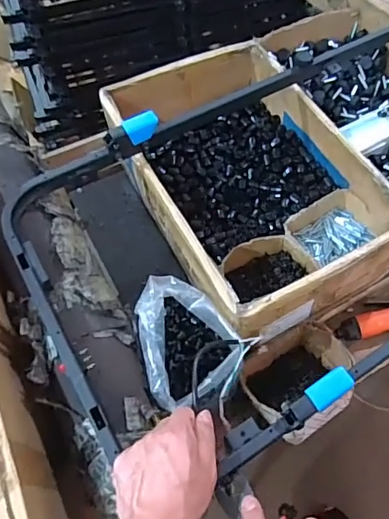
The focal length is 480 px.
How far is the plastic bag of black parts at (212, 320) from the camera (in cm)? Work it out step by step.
Edge pixels: (171, 275), (171, 411)
Actual span ≈ 19.8 cm
Span in pixels = 411 − 275 = 136 px
Distance = focal length × actual span ÷ span in pixels = 480 × 19.8 ÷ 136 = 69.9 cm
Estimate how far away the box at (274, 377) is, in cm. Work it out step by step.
Edge pixels: (257, 412), (344, 345)
Actual span ≈ 18.2 cm
Span in pixels = √((344 − 257)² + (412 − 345)²) = 110 px
Distance = focal length × actual span ÷ span in pixels = 480 × 18.2 ÷ 110 = 79.4 cm
